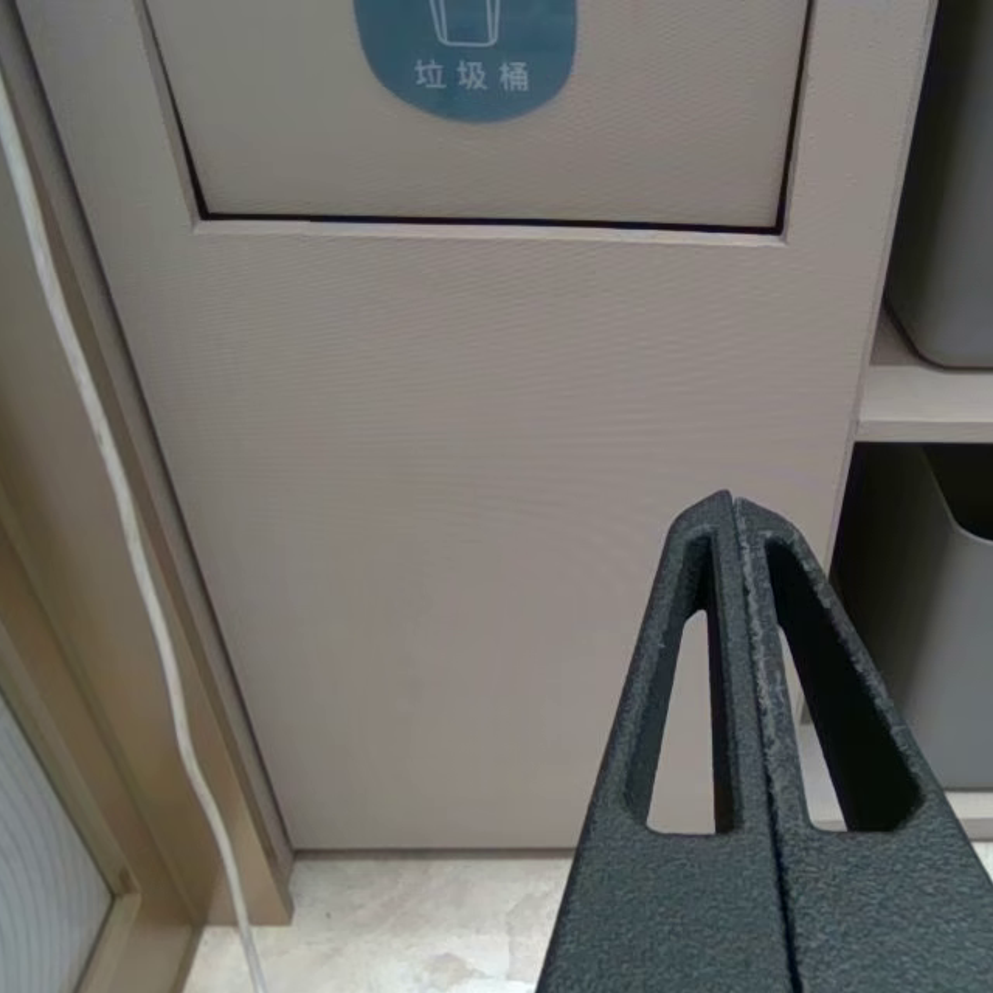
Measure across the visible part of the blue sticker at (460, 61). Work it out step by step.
Physical size ≈ 9.6 cm
Edges: (368, 61), (573, 61)
Size in pixels = 573 - 368 = 205 px
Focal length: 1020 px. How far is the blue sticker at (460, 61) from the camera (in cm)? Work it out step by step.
Depth = focal length * physical size / size in pixels = 1020 * 9.6 / 205 = 47.8 cm
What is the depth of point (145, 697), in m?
0.691
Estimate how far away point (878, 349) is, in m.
0.680
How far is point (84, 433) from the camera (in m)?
0.547
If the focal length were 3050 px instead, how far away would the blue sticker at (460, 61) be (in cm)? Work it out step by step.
Depth = focal length * physical size / size in pixels = 3050 * 9.6 / 205 = 142.8 cm
